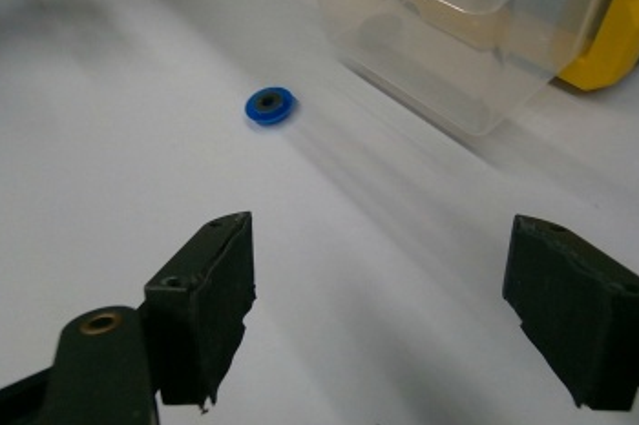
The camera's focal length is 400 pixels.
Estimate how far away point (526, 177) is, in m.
0.190
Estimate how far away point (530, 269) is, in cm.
9.2
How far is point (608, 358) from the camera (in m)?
0.069
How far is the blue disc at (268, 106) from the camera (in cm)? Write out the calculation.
True size ≈ 2.8 cm
Edge pixels: (248, 116), (291, 95)
Apparent size = √((291 − 248)² + (116 − 95)²) = 48 px
Distance from the camera = focal length × true size ÷ apparent size = 400 × 2.8 ÷ 48 = 23.3 cm
